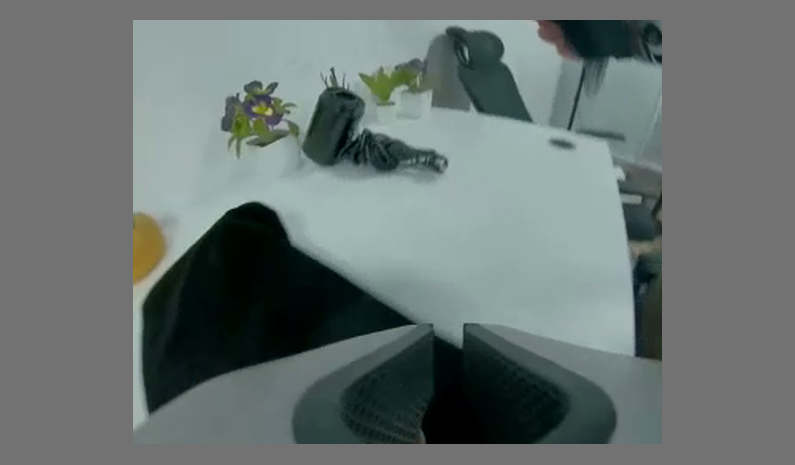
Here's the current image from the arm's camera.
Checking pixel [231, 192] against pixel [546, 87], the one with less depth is pixel [231, 192].
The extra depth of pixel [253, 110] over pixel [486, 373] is 0.22 metres.
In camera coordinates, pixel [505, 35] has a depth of 1.04 metres.
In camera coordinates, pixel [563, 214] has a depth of 0.26 metres.
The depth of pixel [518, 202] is 0.29 metres.
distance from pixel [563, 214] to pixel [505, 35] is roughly 1.44 metres
